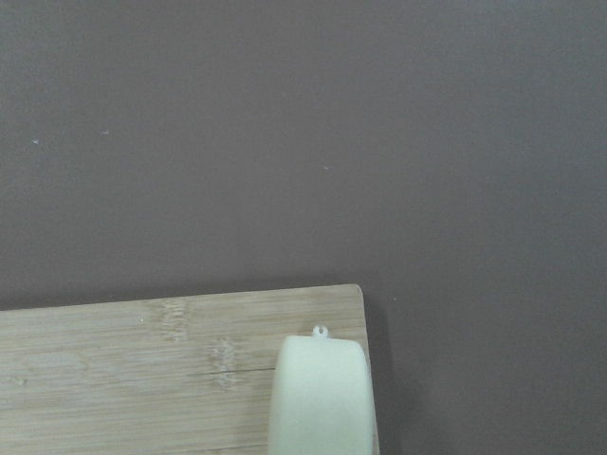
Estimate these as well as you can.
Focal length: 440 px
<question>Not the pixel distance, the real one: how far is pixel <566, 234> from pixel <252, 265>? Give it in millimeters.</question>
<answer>160</answer>
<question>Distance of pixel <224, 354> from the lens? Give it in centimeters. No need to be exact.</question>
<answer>19</answer>
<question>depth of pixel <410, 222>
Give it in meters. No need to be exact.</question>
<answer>0.22</answer>
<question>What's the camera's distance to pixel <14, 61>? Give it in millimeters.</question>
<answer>236</answer>
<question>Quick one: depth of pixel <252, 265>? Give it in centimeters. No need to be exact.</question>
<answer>22</answer>
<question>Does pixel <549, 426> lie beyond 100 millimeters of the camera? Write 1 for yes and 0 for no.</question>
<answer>1</answer>
